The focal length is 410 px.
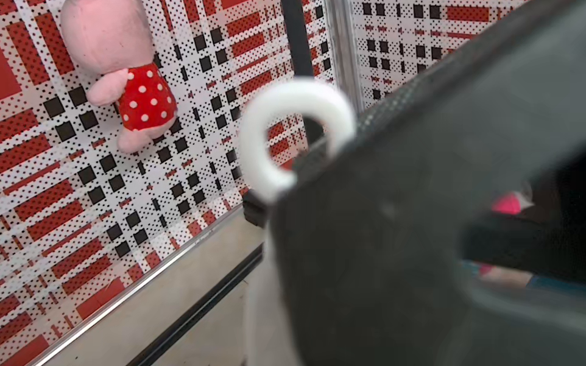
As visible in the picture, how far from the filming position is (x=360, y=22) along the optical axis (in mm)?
768

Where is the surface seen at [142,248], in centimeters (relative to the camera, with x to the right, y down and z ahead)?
(-24.1, 9.4, 68.8)

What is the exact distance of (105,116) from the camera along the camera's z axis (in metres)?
0.567

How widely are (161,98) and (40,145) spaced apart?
0.168 metres

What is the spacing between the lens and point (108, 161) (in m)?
0.596

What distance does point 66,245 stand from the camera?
1.965 ft

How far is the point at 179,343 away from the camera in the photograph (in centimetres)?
54.8

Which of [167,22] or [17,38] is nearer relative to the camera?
[17,38]

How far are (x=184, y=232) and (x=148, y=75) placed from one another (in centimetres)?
32.0

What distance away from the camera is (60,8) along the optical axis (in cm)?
47.8

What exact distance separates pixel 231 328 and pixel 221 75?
0.362m

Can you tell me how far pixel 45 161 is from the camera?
0.537 m

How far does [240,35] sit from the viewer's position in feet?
2.193

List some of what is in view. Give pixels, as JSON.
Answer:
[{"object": "white clothespin", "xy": [295, 134]}]

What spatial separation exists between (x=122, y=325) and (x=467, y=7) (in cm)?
66.3

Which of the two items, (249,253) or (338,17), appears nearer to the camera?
(249,253)

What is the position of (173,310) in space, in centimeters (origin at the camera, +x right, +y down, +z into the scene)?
(-16.2, 15.8, 59.2)

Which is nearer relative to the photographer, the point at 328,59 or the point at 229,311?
the point at 229,311
